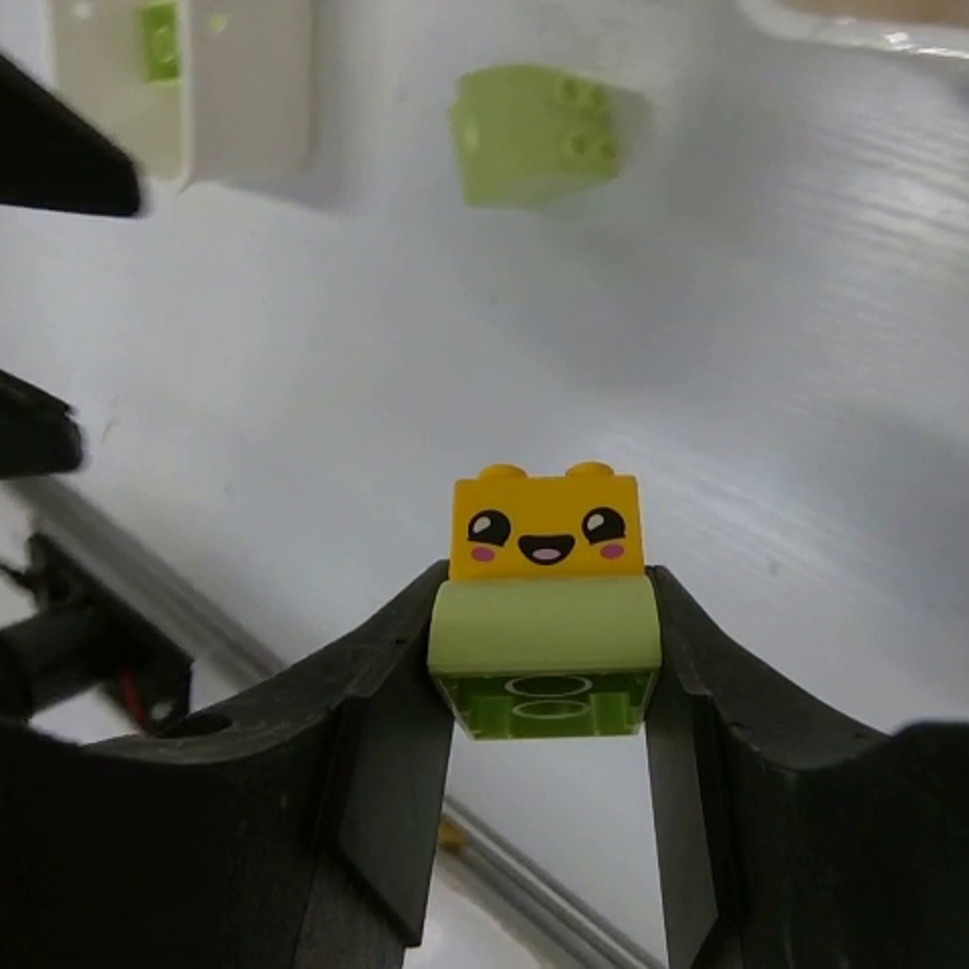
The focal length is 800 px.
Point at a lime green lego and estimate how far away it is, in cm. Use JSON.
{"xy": [535, 140], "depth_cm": 23.3}
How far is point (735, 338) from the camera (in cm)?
25.0
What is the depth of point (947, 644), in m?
0.236
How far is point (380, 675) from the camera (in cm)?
9.1
